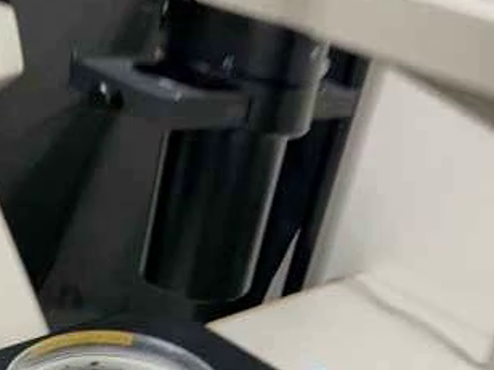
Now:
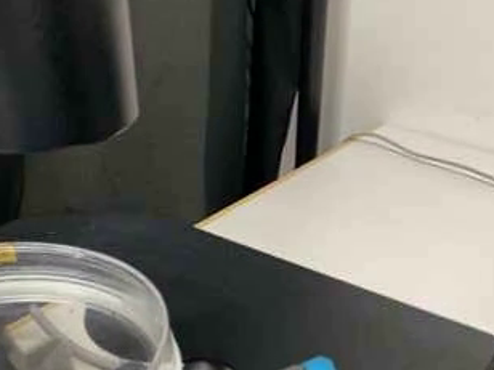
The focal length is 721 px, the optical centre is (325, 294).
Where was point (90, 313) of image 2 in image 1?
out of view
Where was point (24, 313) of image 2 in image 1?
out of view
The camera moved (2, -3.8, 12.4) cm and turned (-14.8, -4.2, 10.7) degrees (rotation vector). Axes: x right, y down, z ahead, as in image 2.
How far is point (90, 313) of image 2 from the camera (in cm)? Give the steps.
Same point in image 1: out of view, so can't triangulate
Depth: about 20.1 cm
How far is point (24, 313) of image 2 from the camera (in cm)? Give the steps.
Same point in image 1: out of view, so can't triangulate
Depth: about 20.1 cm
